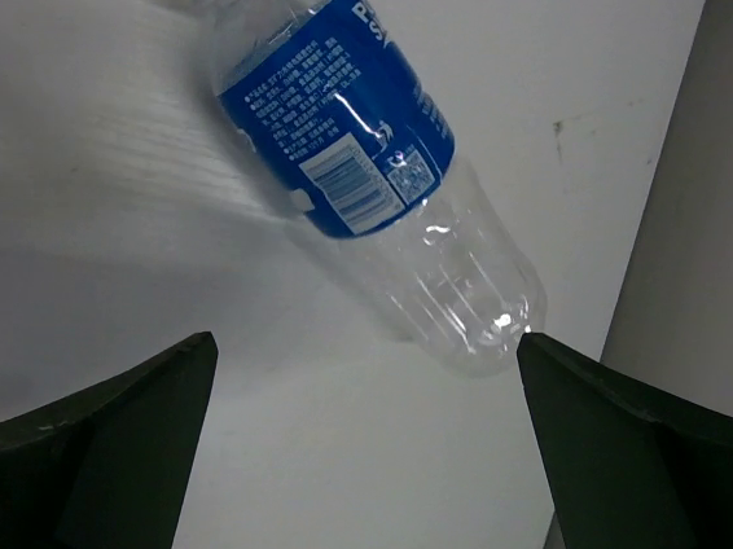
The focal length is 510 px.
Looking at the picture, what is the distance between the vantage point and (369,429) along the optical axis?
0.278 meters

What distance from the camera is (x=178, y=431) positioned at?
0.123m

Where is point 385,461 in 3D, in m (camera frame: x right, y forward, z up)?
(0.011, 0.289, -0.106)

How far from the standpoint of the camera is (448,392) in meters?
0.300

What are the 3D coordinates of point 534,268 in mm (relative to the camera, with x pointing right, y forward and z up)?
(103, 311, 4)

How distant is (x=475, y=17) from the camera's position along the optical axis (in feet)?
0.816

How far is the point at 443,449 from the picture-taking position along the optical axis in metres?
0.310

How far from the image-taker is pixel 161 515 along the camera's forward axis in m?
0.114

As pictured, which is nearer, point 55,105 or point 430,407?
point 55,105

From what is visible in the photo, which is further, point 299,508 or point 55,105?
point 299,508

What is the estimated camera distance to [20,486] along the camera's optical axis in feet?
0.228

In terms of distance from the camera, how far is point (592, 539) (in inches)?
3.96

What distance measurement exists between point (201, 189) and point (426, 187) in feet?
0.314

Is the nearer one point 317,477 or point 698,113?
point 317,477

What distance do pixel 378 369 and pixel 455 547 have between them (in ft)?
0.509

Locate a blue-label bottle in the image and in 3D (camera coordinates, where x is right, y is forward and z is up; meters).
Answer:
[351,145], at (-0.005, 0.156, 0.040)

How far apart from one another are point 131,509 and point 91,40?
6.18 inches

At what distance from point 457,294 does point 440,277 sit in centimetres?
1.7
